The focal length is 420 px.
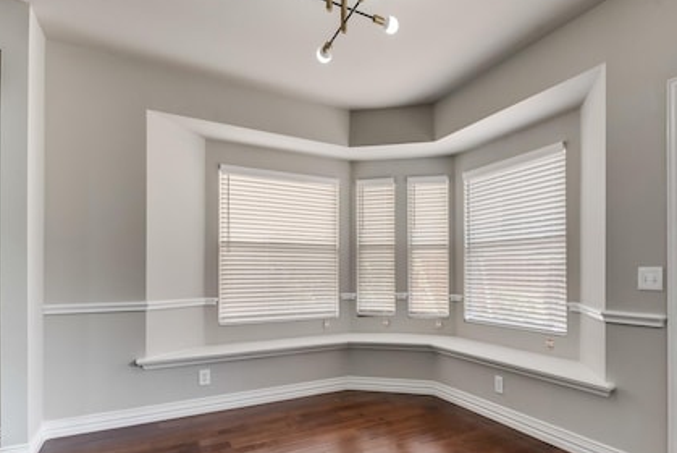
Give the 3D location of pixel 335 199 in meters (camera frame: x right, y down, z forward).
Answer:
(0.00, -0.24, 4.31)

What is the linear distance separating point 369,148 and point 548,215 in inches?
69.1

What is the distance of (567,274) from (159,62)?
341cm

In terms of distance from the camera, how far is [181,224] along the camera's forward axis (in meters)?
3.68

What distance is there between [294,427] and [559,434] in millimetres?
1829

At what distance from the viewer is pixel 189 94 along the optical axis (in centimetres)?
358

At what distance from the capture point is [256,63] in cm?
338

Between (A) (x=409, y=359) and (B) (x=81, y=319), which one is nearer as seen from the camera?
(B) (x=81, y=319)

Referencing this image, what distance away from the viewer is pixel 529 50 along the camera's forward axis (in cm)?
284

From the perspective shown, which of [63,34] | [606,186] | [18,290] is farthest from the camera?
[63,34]

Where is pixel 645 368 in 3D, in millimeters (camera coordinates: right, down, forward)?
(1640, 753, 1944)

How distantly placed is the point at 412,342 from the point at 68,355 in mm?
2576

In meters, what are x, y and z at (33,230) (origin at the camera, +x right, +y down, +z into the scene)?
(-1.83, 0.05, 2.87)

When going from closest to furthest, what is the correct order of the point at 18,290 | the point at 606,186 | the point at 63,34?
the point at 606,186 → the point at 18,290 → the point at 63,34

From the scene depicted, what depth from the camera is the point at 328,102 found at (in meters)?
3.97

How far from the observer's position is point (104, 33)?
3.14 metres

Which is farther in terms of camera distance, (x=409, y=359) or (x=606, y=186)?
(x=409, y=359)

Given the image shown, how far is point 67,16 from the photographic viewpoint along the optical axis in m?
2.98

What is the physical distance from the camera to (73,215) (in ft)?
10.5

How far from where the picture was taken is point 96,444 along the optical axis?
2875 mm

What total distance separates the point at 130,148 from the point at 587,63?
318 cm

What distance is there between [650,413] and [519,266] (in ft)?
4.96

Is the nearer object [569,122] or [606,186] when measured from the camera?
[606,186]
